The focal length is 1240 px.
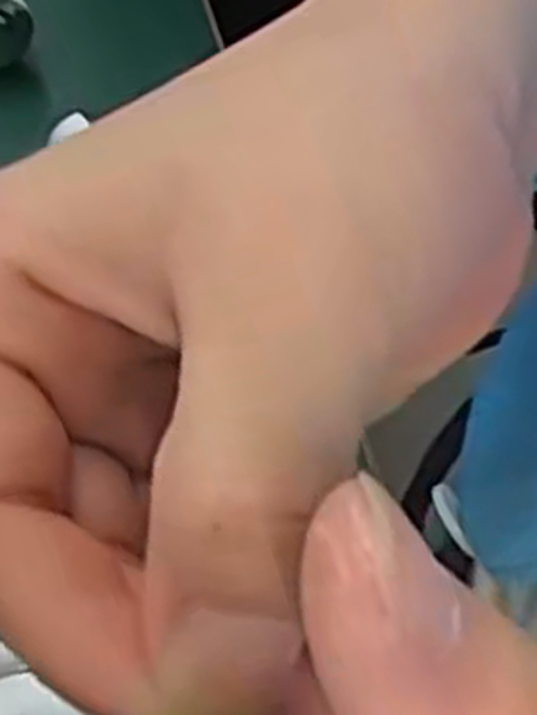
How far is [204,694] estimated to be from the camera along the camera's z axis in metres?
0.139

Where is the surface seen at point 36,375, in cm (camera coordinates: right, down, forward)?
(-3.0, 0.2, 15.8)

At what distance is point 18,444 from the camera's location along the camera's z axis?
0.152m

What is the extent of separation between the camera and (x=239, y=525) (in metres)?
0.131

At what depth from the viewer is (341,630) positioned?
0.334 feet

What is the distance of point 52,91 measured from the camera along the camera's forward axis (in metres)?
0.628

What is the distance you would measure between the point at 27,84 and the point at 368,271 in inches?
20.26

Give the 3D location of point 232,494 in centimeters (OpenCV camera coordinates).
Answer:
(-0.4, 1.4, 13.0)

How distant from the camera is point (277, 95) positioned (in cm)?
15.6

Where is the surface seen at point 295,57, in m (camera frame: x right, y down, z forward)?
(0.004, -0.039, 0.159)

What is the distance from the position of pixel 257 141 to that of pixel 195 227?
0.045 feet

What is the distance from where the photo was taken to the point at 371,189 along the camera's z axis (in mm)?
146

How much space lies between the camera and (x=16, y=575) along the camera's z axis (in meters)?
0.145

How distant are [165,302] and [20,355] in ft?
0.065

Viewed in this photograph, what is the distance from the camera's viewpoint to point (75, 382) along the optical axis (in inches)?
6.42

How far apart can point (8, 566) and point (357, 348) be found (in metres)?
0.048
